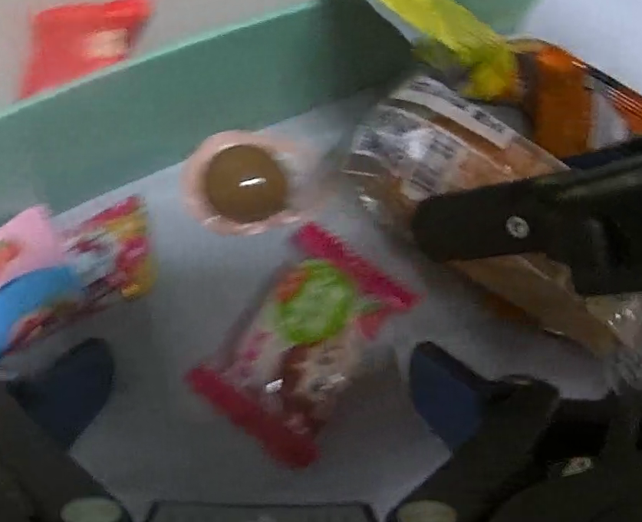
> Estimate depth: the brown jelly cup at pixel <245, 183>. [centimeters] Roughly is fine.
19 centimeters
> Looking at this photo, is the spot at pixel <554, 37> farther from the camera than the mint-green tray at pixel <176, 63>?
Yes
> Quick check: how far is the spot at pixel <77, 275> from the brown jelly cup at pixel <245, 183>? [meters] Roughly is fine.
0.06 meters
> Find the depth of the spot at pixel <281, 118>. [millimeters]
206 millimeters
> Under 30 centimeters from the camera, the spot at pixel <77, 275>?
Yes
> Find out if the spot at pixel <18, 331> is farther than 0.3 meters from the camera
No
